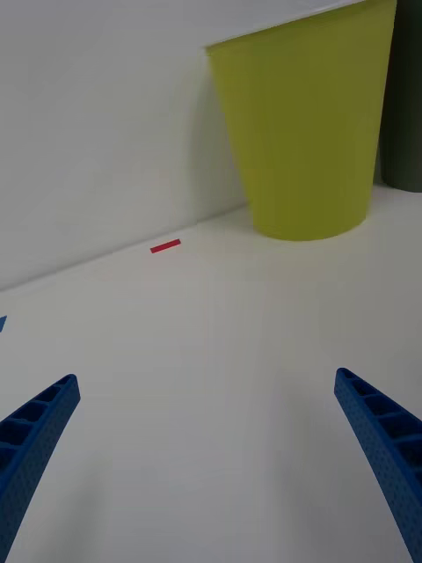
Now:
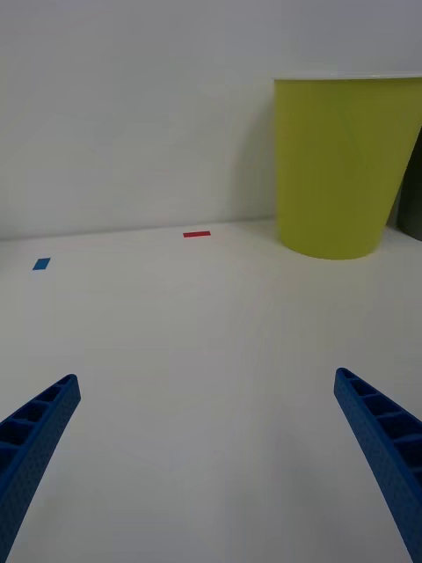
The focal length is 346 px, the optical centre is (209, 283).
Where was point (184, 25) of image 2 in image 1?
[87, 13]
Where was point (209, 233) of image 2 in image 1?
[179, 241]
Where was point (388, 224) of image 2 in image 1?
[375, 182]
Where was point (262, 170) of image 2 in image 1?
[220, 157]
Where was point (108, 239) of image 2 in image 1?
[70, 276]
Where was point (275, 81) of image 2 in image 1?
[206, 50]
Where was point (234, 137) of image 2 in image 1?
[179, 128]
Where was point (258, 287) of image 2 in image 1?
[244, 293]
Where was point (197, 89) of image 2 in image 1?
[123, 83]
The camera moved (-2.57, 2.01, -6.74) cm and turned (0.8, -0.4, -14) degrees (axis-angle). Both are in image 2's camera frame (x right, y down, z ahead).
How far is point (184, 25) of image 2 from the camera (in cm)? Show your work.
In image 1: (87, 13)
Lens distortion: small
Corrected for the turn = (87, 13) rotated by (-0.8, 0.4, 14) degrees = (158, 0)
Disparity in x = 158 - 184 = -26 px
Pixels from centre = 158 - 209 = -51 px
Depth = (focal length × move right - pixels from centre × move ahead) / disparity = (346 × (-2.57) - (-51) × (-6.74)) / (-26) = (-889.22 - 343.74) / (-26) = -1232.96 / (-26) = 47.4 cm
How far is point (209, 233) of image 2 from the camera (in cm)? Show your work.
In image 1: (179, 241)
Lens distortion: small
Corrected for the turn = (179, 241) rotated by (-0.8, 0.4, 14) degrees = (192, 240)
Disparity in x = 192 - 209 = -17 px
Pixels from centre = 192 - 209 = -17 px
Depth = (focal length × move right - pixels from centre × move ahead) / disparity = (346 × (-2.57) - (-17) × (-6.74)) / (-17) = (-889.22 - 114.58) / (-17) = -1003.8 / (-17) = 59.0 cm
